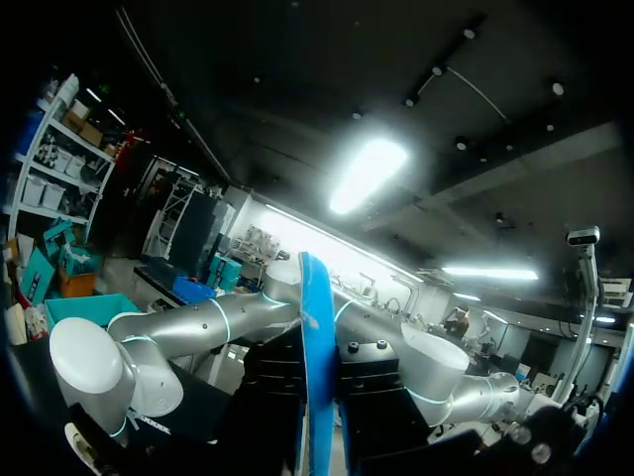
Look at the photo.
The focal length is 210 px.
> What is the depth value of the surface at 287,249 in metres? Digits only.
4.48
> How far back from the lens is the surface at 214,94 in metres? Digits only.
1.92
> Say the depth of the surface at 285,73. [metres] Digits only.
1.46
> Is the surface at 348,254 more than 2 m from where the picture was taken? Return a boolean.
True
